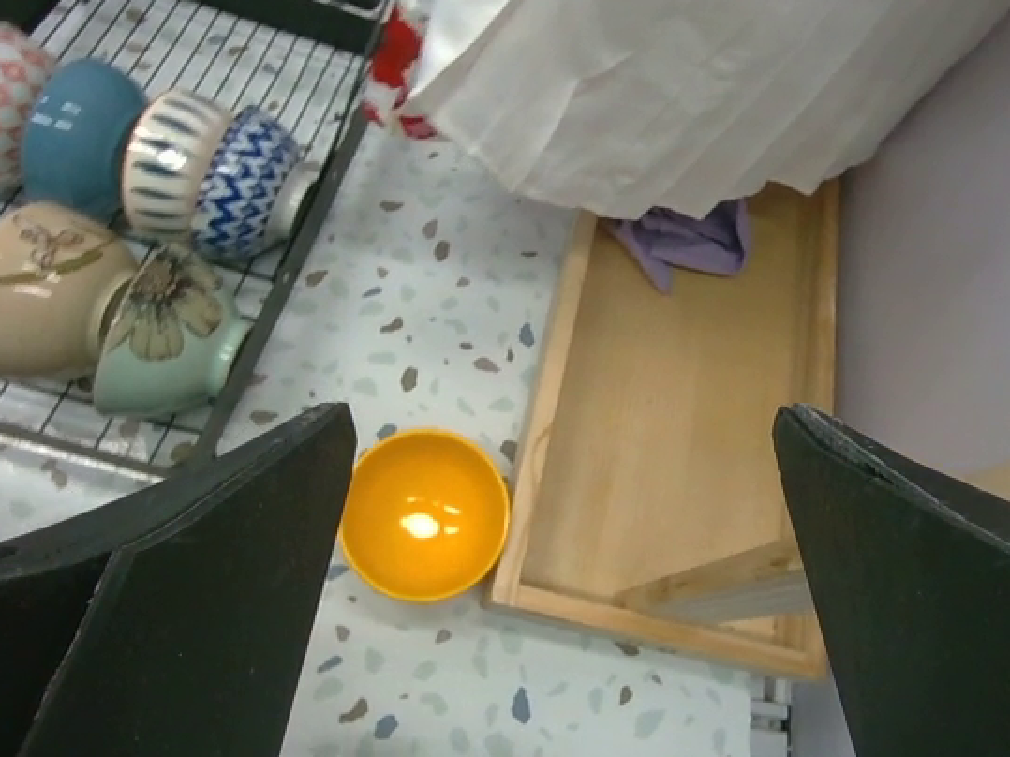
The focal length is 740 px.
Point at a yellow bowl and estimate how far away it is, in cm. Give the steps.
Location: (426, 518)
Endpoints: (405, 599), (446, 433)
Size in pixels = √((446 − 405)² + (599 − 433)²) = 171 px
Actual size ≈ 10.9 cm
Distance from the camera = focal length × actual size ÷ size in pixels = 740 × 10.9 ÷ 171 = 47.2 cm
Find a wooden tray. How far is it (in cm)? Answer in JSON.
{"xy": [647, 467], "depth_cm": 58.3}
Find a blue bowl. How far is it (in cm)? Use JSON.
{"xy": [85, 115], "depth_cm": 48.1}
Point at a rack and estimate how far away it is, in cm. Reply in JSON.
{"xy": [175, 12], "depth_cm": 66.6}
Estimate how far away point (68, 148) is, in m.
0.477
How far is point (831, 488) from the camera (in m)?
0.117
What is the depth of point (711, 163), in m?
0.471
